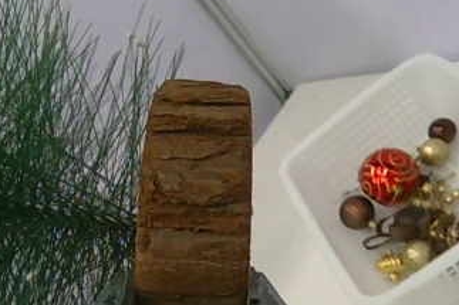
1. A bar sliding in from the right side of the image would reach which one last, the red bauble or the brown disc?
Options: the red bauble | the brown disc
the brown disc
2. Is pulling the brown disc to the left in the photo a way to move it away from the brown ball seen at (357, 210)?
Options: yes | no
yes
3. If the items were numbered upward starting from the bottom of the picture, which of the brown disc or the red bauble gets the larger number?
Options: the brown disc | the red bauble
the red bauble
4. If the goal is to get the brown ball farther from the photo's vertical midline, should I tap its right or left side?
Options: left | right
left
